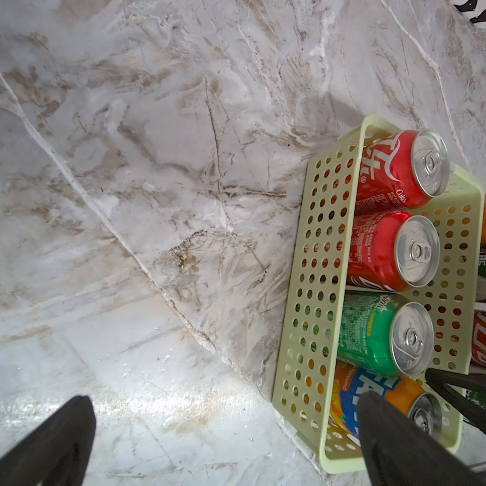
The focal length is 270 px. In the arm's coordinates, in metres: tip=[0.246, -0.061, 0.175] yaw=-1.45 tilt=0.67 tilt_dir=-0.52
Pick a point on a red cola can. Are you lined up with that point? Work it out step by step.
Red cola can: pixel (406, 163)
Going straight down, the gripper lands at: (145, 322)
Gap right in the picture ≈ 0.186 m
Gap up in the picture ≈ 0.125 m
Picture right, in the arm's axes = (cos(yaw), sin(yaw)) = (cos(-1.45), sin(-1.45)) = (0.121, -0.993)
Picture up, in the arm's axes = (-sin(yaw), cos(yaw)) = (0.993, 0.121)
Move = gap right · picture right + gap up · picture up = 0.186 · (0.121, -0.993) + 0.125 · (0.993, 0.121) = (0.147, -0.170) m
Target = tip + move = (0.246, -0.061) + (0.147, -0.170) = (0.393, -0.231) m
Distance to move = √(0.147² + (-0.170)²) = 0.225 m
Lined up (within 0.02 m)? 0.225 ≥ 0.02, so no
